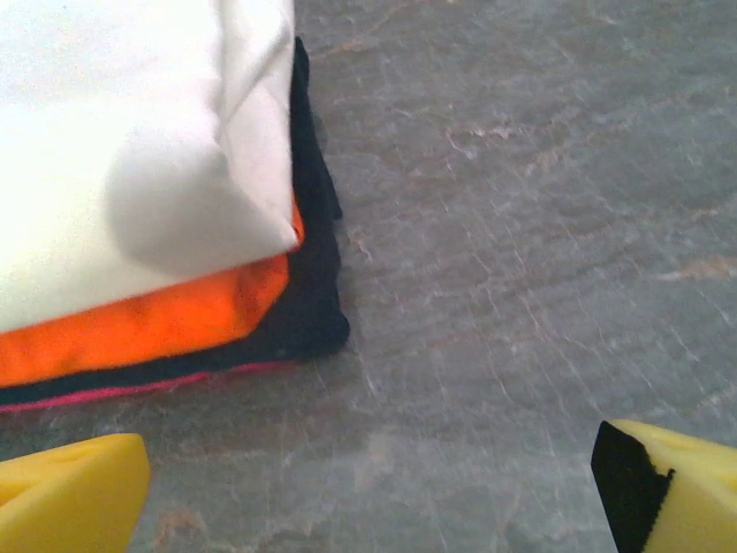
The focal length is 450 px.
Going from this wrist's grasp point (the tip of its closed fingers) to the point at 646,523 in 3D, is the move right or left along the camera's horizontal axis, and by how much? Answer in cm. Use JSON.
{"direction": "right", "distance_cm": 4.8}

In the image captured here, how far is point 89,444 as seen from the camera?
8.5 centimetres

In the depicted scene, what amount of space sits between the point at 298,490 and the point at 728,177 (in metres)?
0.243

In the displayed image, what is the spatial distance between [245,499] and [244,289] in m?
0.082

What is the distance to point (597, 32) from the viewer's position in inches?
11.86

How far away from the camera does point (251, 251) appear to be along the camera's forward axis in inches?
4.96

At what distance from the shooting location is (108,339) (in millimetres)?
133

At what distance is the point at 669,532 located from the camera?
7.2 cm

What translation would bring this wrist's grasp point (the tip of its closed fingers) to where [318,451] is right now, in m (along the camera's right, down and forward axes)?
(-0.018, 0.031, 0.079)

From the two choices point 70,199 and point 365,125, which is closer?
point 70,199

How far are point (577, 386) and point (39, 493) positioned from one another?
168 mm

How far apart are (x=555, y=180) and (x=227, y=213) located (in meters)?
0.184

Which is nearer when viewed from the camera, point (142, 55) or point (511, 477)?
point (142, 55)

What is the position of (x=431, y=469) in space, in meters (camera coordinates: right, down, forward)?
(0.025, 0.069, 0.163)

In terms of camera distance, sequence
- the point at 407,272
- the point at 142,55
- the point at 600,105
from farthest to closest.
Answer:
the point at 600,105, the point at 407,272, the point at 142,55

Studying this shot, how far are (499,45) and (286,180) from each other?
23.6cm

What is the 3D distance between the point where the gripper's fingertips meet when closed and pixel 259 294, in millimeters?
69

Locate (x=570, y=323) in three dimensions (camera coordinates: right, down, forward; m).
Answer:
(0.086, 0.019, 0.187)

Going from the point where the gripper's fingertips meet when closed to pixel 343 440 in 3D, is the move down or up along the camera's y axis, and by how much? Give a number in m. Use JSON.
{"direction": "down", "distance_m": 0.028}

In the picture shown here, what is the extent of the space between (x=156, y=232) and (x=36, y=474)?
0.052 metres

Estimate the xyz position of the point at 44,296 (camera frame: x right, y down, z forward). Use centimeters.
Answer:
(-7.7, 0.5, 10.8)

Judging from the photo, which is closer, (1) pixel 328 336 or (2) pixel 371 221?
(1) pixel 328 336

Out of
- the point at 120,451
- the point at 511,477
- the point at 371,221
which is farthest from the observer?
the point at 371,221

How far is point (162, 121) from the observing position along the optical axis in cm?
9.4

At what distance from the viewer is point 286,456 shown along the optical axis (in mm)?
172

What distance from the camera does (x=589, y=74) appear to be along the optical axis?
27.8cm

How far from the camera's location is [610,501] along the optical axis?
0.290 ft
